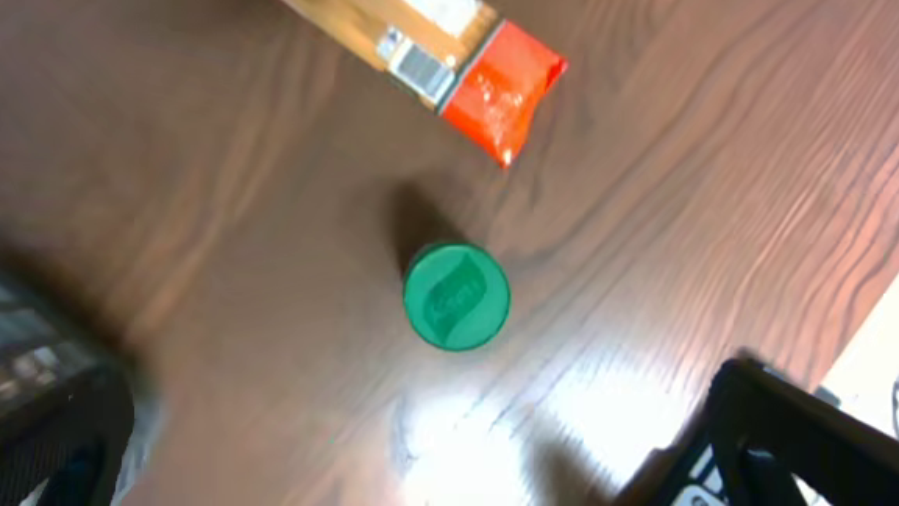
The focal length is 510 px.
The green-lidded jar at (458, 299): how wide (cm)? 6.5 cm
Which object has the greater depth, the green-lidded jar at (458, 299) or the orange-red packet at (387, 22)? the orange-red packet
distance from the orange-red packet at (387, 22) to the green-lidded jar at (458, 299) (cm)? 20.1 cm
